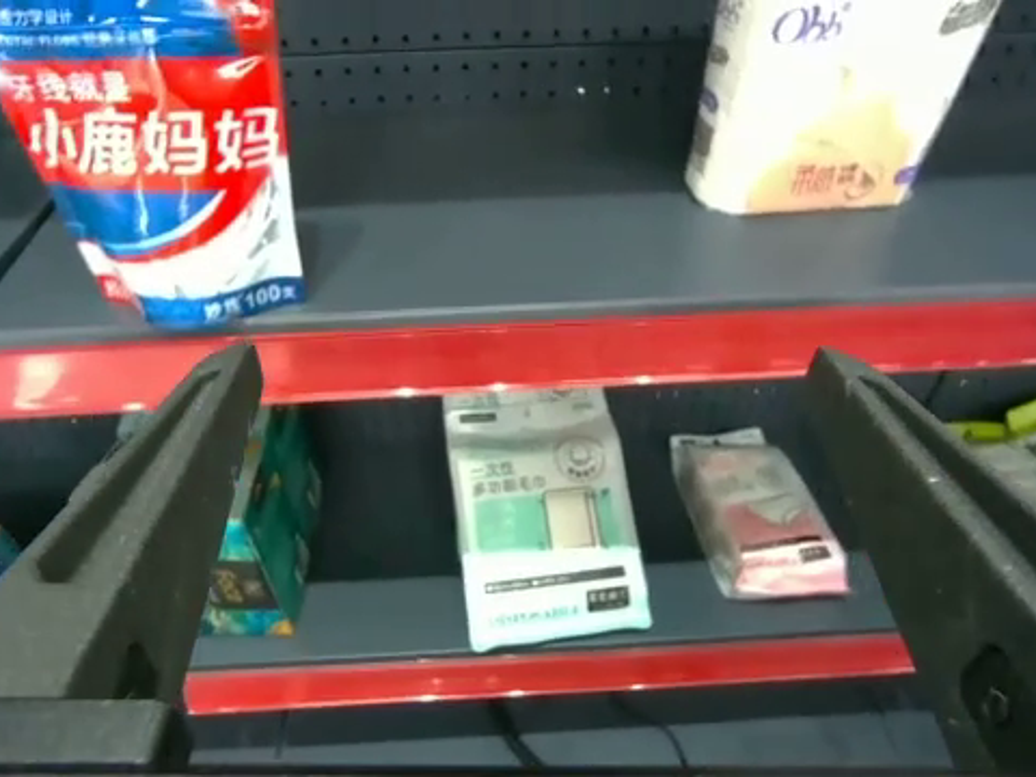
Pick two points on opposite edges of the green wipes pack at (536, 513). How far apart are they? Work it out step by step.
Actual size ≈ 16.8 cm
Edges: (458, 525), (629, 500)
Apparent size = √((629 − 458)² + (525 − 500)²) = 173 px
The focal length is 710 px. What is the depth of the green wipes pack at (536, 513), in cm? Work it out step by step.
Depth = focal length × actual size / apparent size = 710 × 16.8 / 173 = 68.9 cm
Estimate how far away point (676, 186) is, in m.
0.483
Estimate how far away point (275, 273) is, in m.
0.377
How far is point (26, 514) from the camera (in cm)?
85.5
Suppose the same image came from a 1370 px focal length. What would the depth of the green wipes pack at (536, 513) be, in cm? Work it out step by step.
Depth = focal length × actual size / apparent size = 1370 × 16.8 / 173 = 133.0 cm
